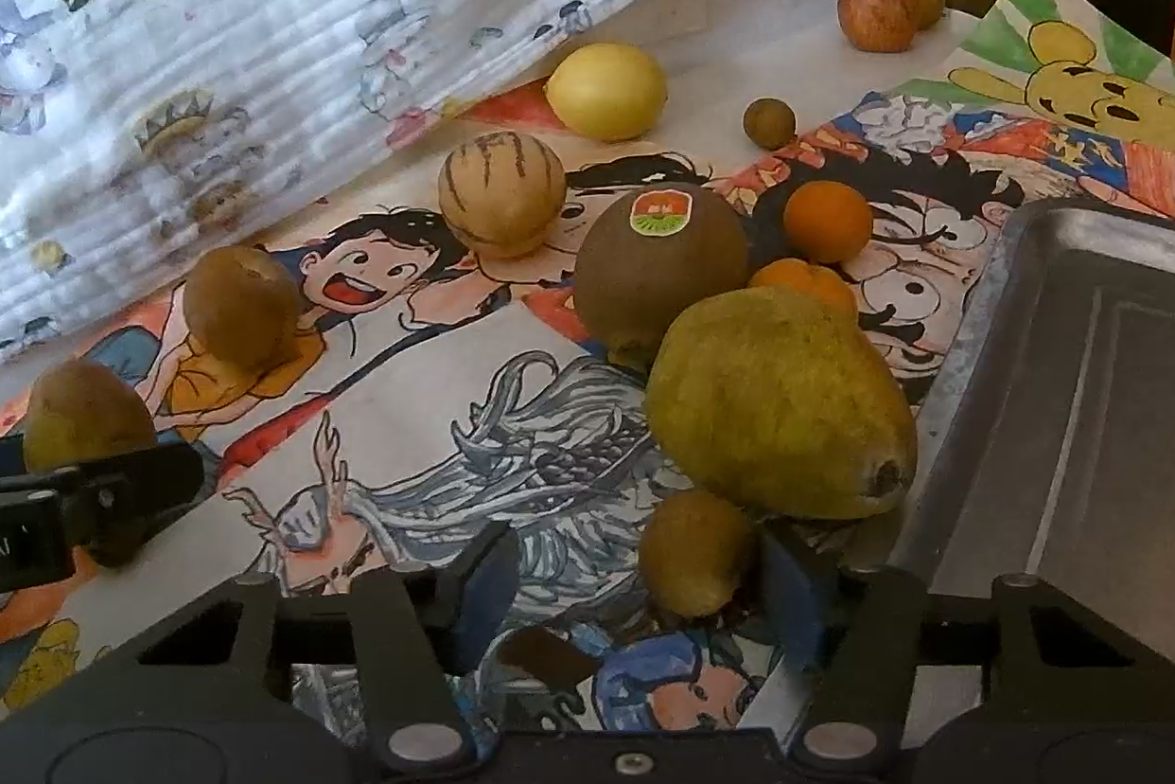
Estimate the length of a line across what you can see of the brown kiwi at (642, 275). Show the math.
Physical size ≈ 5.8 cm
Edge pixels: (585, 326), (726, 201)
Apparent size = √((726 − 585)² + (326 − 201)²) = 188 px
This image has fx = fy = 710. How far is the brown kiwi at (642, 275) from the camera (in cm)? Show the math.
Depth = focal length × physical size ÷ apparent size = 710 × 5.8 ÷ 188 = 21.9 cm
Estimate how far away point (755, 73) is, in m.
0.432
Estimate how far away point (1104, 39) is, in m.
0.411
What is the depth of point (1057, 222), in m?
0.250
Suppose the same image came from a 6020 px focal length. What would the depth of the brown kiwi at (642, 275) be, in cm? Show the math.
Depth = focal length × physical size ÷ apparent size = 6020 × 5.8 ÷ 188 = 185.7 cm
